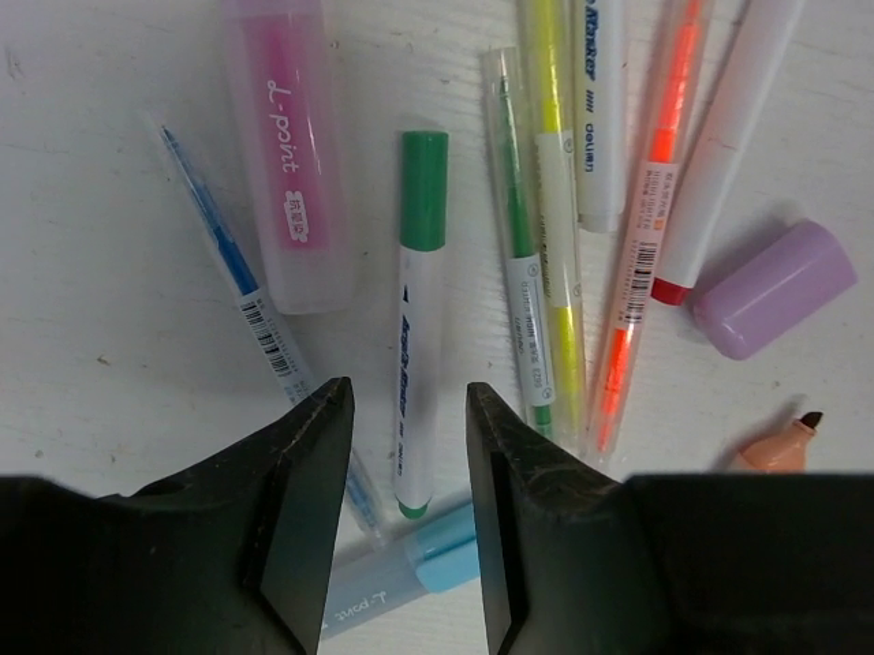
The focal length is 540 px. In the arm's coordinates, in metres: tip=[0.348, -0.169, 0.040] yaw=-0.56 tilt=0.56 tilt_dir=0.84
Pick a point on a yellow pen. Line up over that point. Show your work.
Yellow pen: at (544, 23)
Spot straight below the gripper: (404, 372)
Gap right in the picture ~ 0.037 m
Gap up in the picture ~ 0.094 m
Picture right, in the arm's axes = (cos(yaw), sin(yaw)) = (cos(-0.56), sin(-0.56)) = (0.847, -0.531)
Picture up, in the arm's axes = (-sin(yaw), cos(yaw)) = (0.531, 0.847)
Move = gap right * picture right + gap up * picture up = 0.037 * (0.847, -0.531) + 0.094 * (0.531, 0.847) = (0.081, 0.060) m
Goal = tip + move = (0.348, -0.169) + (0.081, 0.060) = (0.429, -0.109) m
Distance to move = sqrt(0.081**2 + 0.060**2) = 0.101 m
Lined up to begin with (within 0.02 m)? 0.101 >= 0.02, so no
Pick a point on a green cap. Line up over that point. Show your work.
Green cap: at (426, 149)
Spot straight below the gripper: (404, 372)
Gap right in the picture ~ 0.007 m
Gap up in the picture ~ 0.064 m
Picture right, in the arm's axes = (cos(yaw), sin(yaw)) = (cos(-0.56), sin(-0.56)) = (0.847, -0.531)
Picture up, in the arm's axes = (-sin(yaw), cos(yaw)) = (0.531, 0.847)
Move = gap right * picture right + gap up * picture up = 0.007 * (0.847, -0.531) + 0.064 * (0.531, 0.847) = (0.040, 0.050) m
Goal = tip + move = (0.348, -0.169) + (0.040, 0.050) = (0.388, -0.119) m
Distance to move = sqrt(0.040**2 + 0.050**2) = 0.064 m
Lined up to begin with (within 0.02 m)? 0.064 >= 0.02, so no
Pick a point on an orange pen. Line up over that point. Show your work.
Orange pen: at (680, 57)
Spot straight below the gripper: (404, 372)
Gap right in the picture ~ 0.072 m
Gap up in the picture ~ 0.086 m
Picture right, in the arm's axes = (cos(yaw), sin(yaw)) = (cos(-0.56), sin(-0.56)) = (0.847, -0.531)
Picture up, in the arm's axes = (-sin(yaw), cos(yaw)) = (0.531, 0.847)
Move = gap right * picture right + gap up * picture up = 0.072 * (0.847, -0.531) + 0.086 * (0.531, 0.847) = (0.107, 0.035) m
Goal = tip + move = (0.348, -0.169) + (0.107, 0.035) = (0.455, -0.134) m
Distance to move = sqrt(0.107**2 + 0.035**2) = 0.113 m
Lined up to begin with (within 0.02 m)? 0.113 >= 0.02, so no
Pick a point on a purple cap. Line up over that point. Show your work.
Purple cap: at (806, 269)
Spot straight below the gripper: (404, 372)
Gap right in the picture ~ 0.112 m
Gap up in the picture ~ 0.032 m
Picture right, in the arm's axes = (cos(yaw), sin(yaw)) = (cos(-0.56), sin(-0.56)) = (0.847, -0.531)
Picture up, in the arm's axes = (-sin(yaw), cos(yaw)) = (0.531, 0.847)
Move = gap right * picture right + gap up * picture up = 0.112 * (0.847, -0.531) + 0.032 * (0.531, 0.847) = (0.112, -0.032) m
Goal = tip + move = (0.348, -0.169) + (0.112, -0.032) = (0.460, -0.201) m
Distance to move = sqrt(0.112**2 + (-0.032)**2) = 0.116 m
Lined up to begin with (within 0.02 m)? 0.116 >= 0.02, so no
